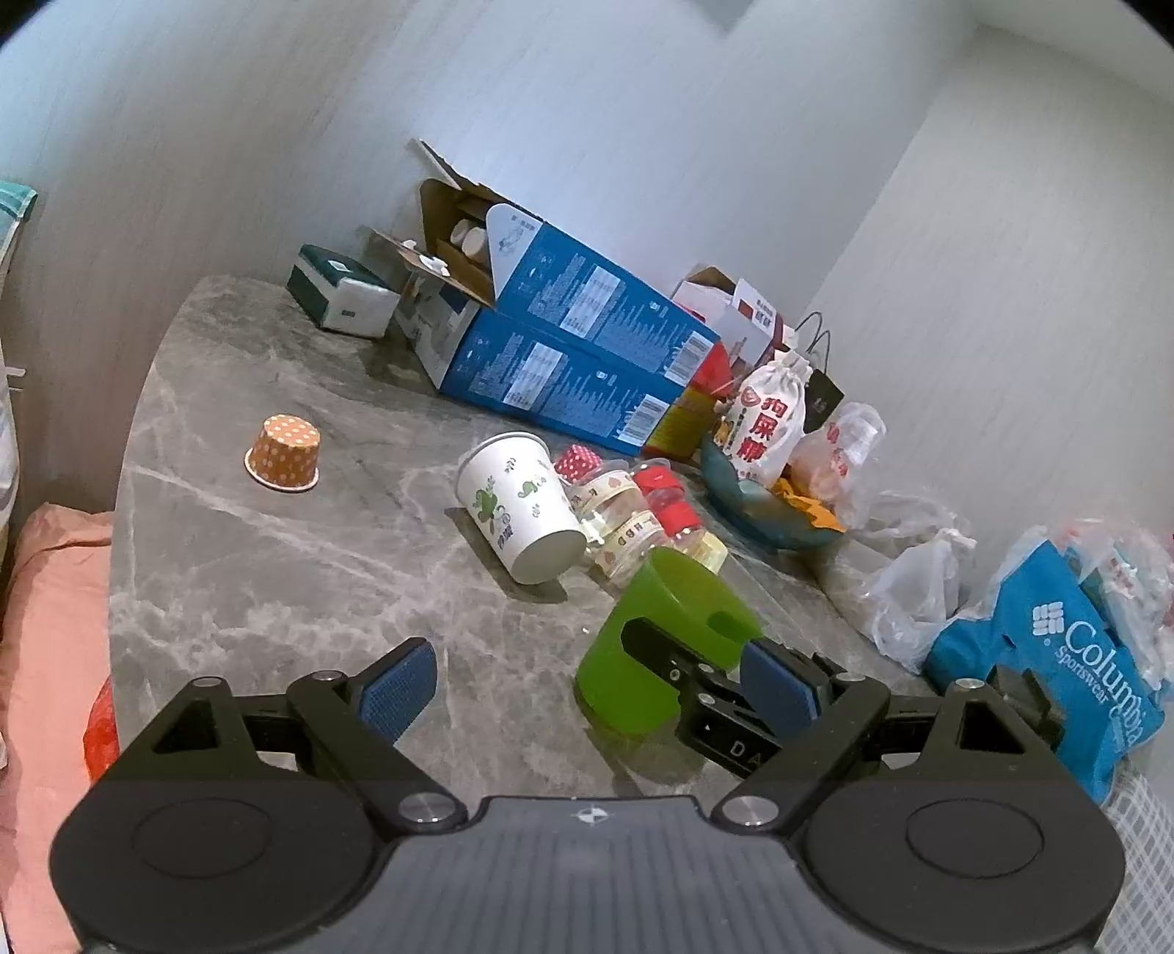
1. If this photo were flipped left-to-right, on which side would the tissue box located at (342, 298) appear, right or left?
right
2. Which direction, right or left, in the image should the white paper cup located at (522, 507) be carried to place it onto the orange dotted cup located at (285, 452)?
left
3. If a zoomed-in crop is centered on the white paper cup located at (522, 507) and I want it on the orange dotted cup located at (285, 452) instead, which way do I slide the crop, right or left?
left
